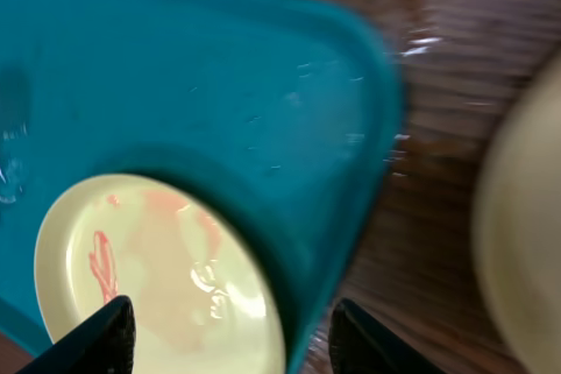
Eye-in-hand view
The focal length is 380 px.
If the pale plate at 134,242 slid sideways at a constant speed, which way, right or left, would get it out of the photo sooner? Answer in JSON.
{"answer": "left"}
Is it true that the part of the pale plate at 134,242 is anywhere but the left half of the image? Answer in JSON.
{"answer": "no"}
